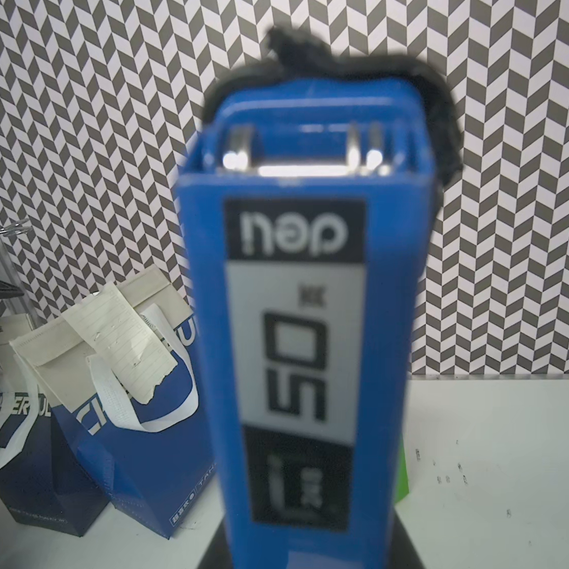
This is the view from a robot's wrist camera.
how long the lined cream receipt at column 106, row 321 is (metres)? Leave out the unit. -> 0.131
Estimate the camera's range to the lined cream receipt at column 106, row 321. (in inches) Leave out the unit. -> 16.4
